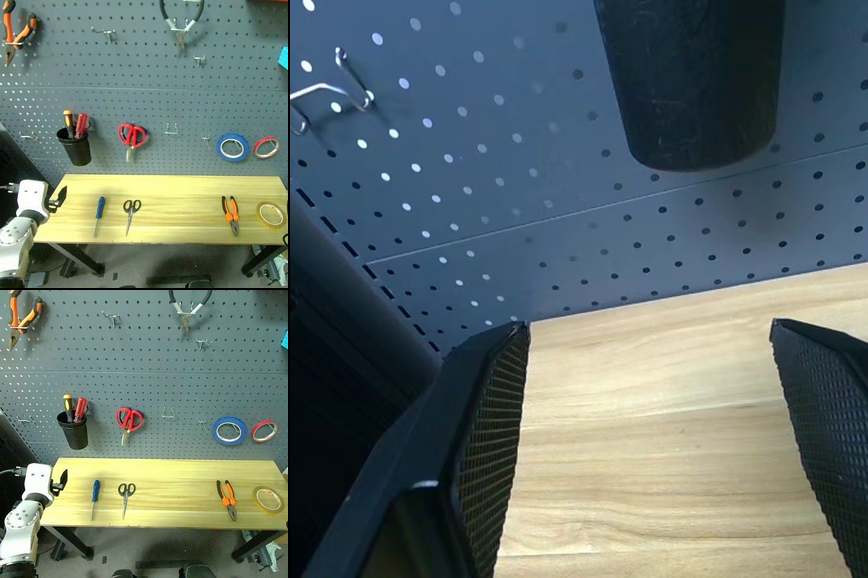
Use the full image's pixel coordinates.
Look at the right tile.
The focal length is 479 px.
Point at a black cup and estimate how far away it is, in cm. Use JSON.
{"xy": [692, 71], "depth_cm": 17.0}
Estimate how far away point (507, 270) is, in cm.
39.6
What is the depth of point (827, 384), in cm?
8.0
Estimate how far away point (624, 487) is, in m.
0.285
